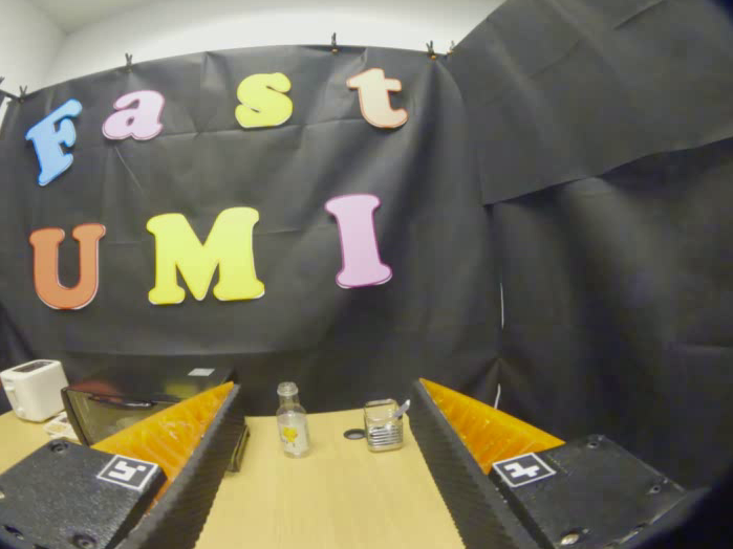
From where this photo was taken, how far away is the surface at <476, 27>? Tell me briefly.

0.889 metres from the camera.

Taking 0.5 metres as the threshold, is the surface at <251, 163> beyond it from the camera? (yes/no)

yes

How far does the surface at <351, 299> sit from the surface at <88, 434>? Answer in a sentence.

It comes to 0.798 metres.

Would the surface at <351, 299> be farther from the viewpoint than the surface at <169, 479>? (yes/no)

yes

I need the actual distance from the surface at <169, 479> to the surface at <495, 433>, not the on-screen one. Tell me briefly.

About 0.108 metres apart.

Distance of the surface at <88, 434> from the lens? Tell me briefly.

Approximately 0.417 metres.

